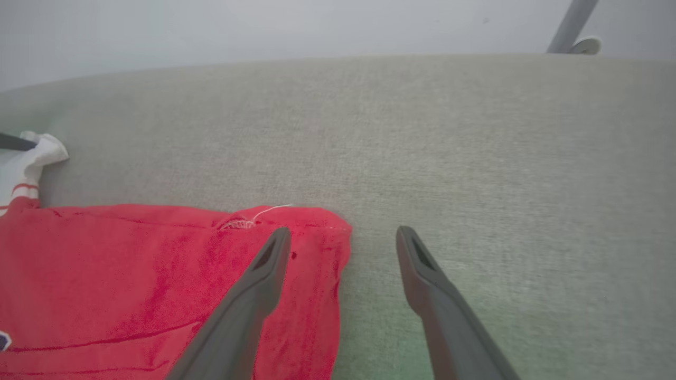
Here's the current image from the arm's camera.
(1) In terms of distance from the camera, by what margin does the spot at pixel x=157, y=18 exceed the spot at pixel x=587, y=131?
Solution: About 23.9cm
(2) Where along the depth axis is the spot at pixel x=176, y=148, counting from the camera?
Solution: About 22.7cm
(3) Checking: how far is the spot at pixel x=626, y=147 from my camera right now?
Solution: About 18.0cm
